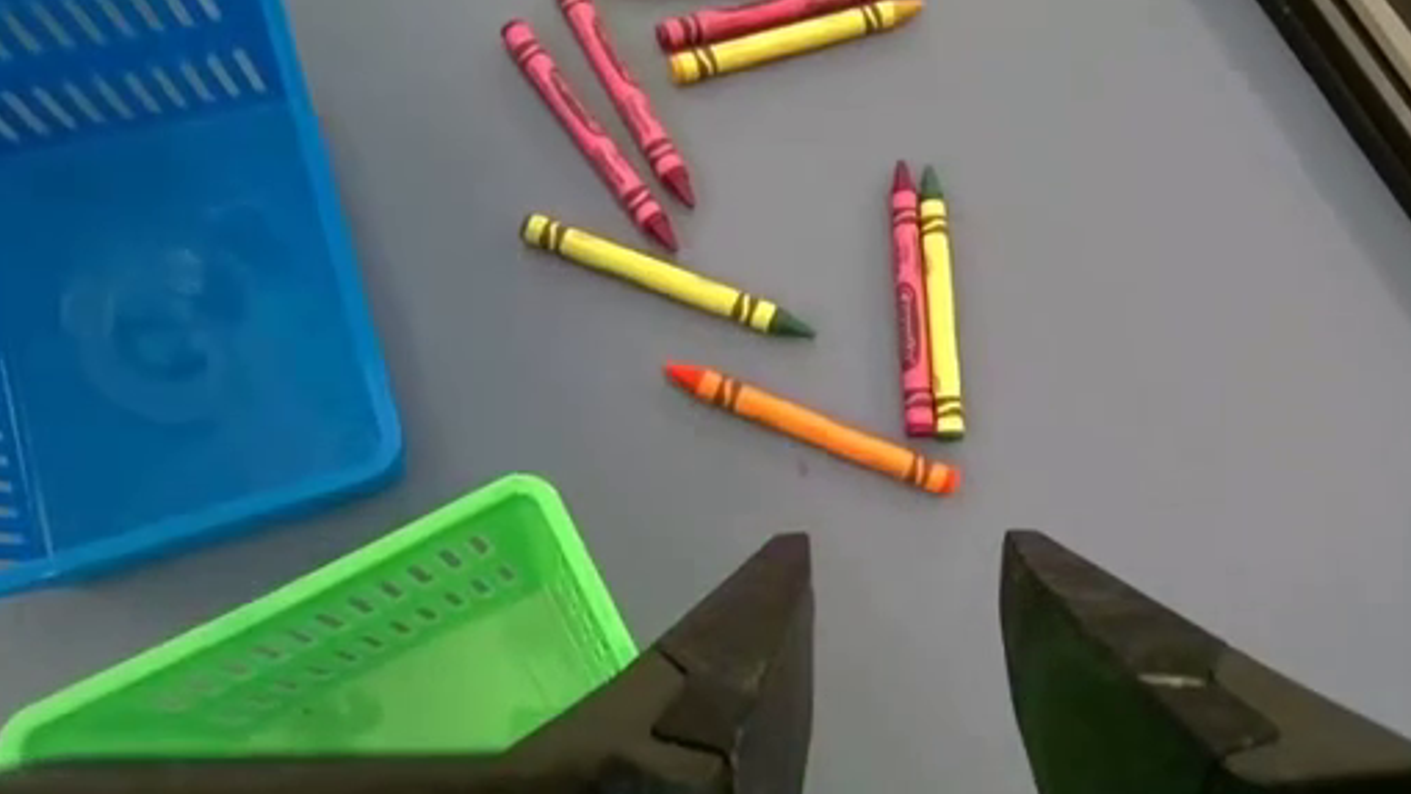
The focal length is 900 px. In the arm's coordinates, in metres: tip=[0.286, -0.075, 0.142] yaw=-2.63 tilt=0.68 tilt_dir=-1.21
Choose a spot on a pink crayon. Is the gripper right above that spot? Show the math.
Pink crayon: pixel (903, 200)
Going straight down, the gripper lands at: (798, 662)
Error right in the picture: about 0.030 m
Error up in the picture: about 0.141 m
Picture right, in the arm's axes = (cos(yaw), sin(yaw)) = (cos(-2.63), sin(-2.63)) = (-0.872, -0.490)
Picture up, in the arm's axes = (-sin(yaw), cos(yaw)) = (0.490, -0.872)
Move = error right * picture right + error up * picture up = 0.030 * (-0.872, -0.490) + 0.141 * (0.490, -0.872) = (0.043, -0.138) m
Target = tip + move = (0.286, -0.075) + (0.043, -0.138) = (0.329, -0.213) m
Distance to move = sqrt(0.043^2 + (-0.138)^2) = 0.145 m
Lined up (within 0.02 m)? 0.145 >= 0.02, so no
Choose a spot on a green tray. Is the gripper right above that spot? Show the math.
Green tray: pixel (435, 643)
Going straight down, the gripper lands at: (798, 662)
Error right in the picture: about -0.096 m
Error up in the picture: about 0.002 m
Picture right, in the arm's axes = (cos(yaw), sin(yaw)) = (cos(-2.63), sin(-2.63)) = (-0.872, -0.490)
Picture up, in the arm's axes = (-sin(yaw), cos(yaw)) = (0.490, -0.872)
Move = error right * picture right + error up * picture up = -0.096 * (-0.872, -0.490) + 0.002 * (0.490, -0.872) = (0.085, 0.045) m
Target = tip + move = (0.286, -0.075) + (0.085, 0.045) = (0.371, -0.030) m
Distance to move = sqrt(0.085^2 + 0.045^2) = 0.096 m
Lined up (within 0.02 m)? 0.096 >= 0.02, so no
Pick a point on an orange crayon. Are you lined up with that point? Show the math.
Orange crayon: pixel (720, 391)
Going straight down, the gripper lands at: (798, 662)
Error right in the picture: about -0.025 m
Error up in the picture: about 0.075 m
Picture right, in the arm's axes = (cos(yaw), sin(yaw)) = (cos(-2.63), sin(-2.63)) = (-0.872, -0.490)
Picture up, in the arm's axes = (-sin(yaw), cos(yaw)) = (0.490, -0.872)
Move = error right * picture right + error up * picture up = -0.025 * (-0.872, -0.490) + 0.075 * (0.490, -0.872) = (0.059, -0.053) m
Target = tip + move = (0.286, -0.075) + (0.059, -0.053) = (0.345, -0.128) m
Distance to move = sqrt(0.059^2 + (-0.053)^2) = 0.079 m
Lined up (within 0.02 m)? 0.079 >= 0.02, so no
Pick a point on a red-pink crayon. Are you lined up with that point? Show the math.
Red-pink crayon: pixel (524, 45)
Going straight down, the gripper lands at: (798, 662)
Error right in the picture: about -0.090 m
Error up in the picture: about 0.183 m
Picture right, in the arm's axes = (cos(yaw), sin(yaw)) = (cos(-2.63), sin(-2.63)) = (-0.872, -0.490)
Picture up, in the arm's axes = (-sin(yaw), cos(yaw)) = (0.490, -0.872)
Move = error right * picture right + error up * picture up = -0.090 * (-0.872, -0.490) + 0.183 * (0.490, -0.872) = (0.168, -0.115) m
Target = tip + move = (0.286, -0.075) + (0.168, -0.115) = (0.454, -0.190) m
Distance to move = sqrt(0.168^2 + (-0.115)^2) = 0.204 m
Lined up (within 0.02 m)? 0.204 >= 0.02, so no
